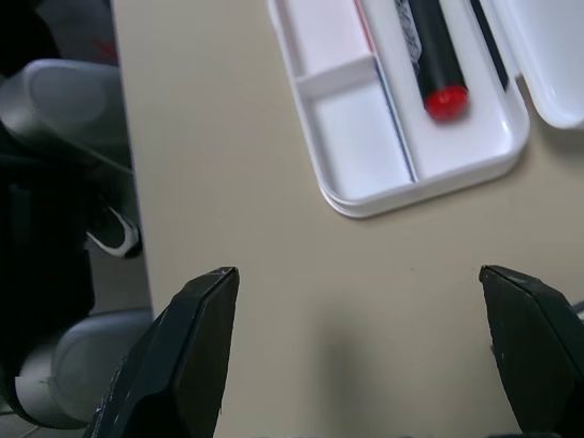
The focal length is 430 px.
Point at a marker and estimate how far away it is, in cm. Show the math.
Location: (442, 85)
Edge pixels: (412, 63), (454, 50)
Apparent size = sqrt((454 - 412)^2 + (63 - 50)^2) = 44 px
True size: about 1.8 cm
Distance = focal length * true size / apparent size = 430 * 1.8 / 44 = 17.6 cm
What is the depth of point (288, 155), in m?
0.193
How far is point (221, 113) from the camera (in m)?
0.203
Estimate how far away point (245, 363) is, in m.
0.179
